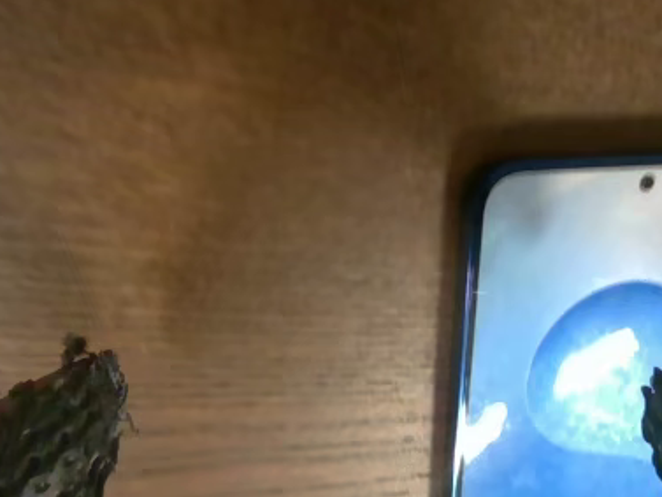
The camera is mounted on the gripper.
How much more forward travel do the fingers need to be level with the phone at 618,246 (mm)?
approx. 35 millimetres

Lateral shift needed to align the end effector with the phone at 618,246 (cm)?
4.8 centimetres to the right

